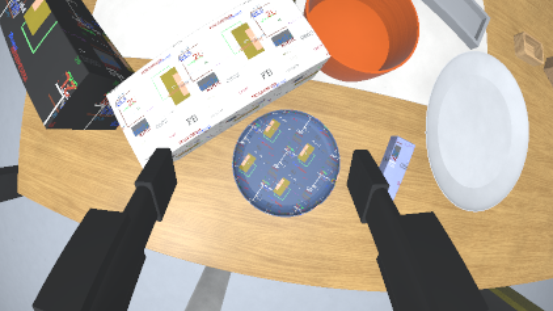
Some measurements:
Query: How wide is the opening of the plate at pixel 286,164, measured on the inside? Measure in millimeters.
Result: roughly 130 millimeters
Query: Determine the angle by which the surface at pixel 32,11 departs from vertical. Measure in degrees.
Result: roughly 90 deg
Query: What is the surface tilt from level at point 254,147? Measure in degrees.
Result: roughly 0 deg
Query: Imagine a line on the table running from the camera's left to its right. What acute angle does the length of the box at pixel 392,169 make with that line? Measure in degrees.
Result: roughly 67 deg
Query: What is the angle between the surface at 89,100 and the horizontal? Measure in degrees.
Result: roughly 90 deg
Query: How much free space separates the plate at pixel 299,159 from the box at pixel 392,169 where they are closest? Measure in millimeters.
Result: roughly 52 millimeters
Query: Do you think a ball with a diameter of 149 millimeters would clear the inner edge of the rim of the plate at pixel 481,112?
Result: yes
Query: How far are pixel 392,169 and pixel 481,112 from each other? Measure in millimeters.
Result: roughly 193 millimeters
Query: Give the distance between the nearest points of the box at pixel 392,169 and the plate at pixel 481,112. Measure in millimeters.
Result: roughly 15 millimeters
